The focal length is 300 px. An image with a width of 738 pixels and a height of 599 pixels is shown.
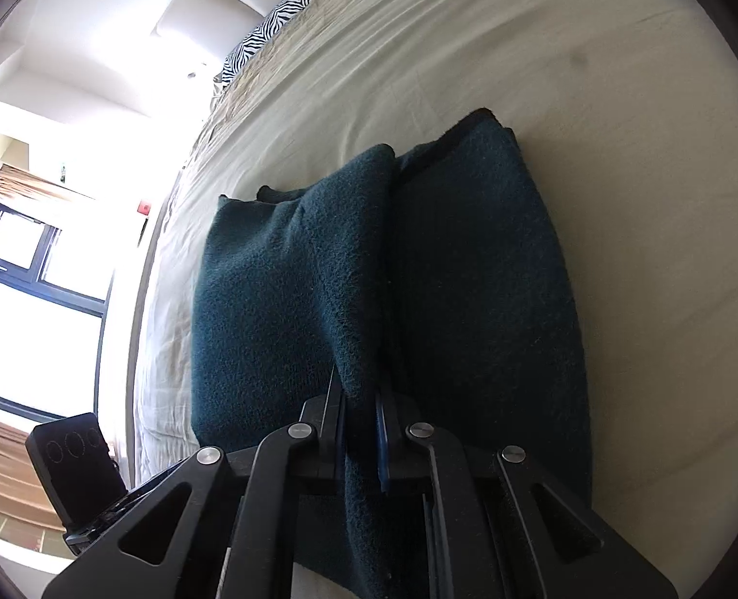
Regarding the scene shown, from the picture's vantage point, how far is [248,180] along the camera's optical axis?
367mm

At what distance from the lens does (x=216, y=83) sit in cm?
114.6

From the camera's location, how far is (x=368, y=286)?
132 millimetres

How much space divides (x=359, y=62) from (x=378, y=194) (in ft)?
0.835

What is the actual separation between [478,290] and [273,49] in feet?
3.746

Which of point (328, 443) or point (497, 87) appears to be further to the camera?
point (497, 87)

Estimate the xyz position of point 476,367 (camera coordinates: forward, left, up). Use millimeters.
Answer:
(113, -43, -27)

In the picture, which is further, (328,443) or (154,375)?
(154,375)

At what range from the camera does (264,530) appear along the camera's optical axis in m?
0.043

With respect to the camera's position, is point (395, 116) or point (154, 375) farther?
point (154, 375)

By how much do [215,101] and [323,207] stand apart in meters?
1.515

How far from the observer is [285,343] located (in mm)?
156

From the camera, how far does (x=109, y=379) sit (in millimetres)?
1559

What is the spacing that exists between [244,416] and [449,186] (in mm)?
174

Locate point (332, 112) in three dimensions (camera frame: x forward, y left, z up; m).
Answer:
(0.273, 0.038, 0.198)

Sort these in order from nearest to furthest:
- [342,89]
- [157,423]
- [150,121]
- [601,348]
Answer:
[601,348] → [342,89] → [157,423] → [150,121]

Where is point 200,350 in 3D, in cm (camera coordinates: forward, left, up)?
(19.7, 12.6, -3.8)

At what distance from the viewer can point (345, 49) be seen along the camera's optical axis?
31.4cm

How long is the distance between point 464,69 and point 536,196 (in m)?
0.142

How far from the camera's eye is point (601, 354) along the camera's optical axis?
9.1 cm

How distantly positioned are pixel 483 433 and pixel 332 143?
0.260m

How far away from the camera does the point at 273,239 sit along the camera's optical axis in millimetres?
189

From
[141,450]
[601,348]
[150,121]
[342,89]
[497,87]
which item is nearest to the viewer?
[601,348]
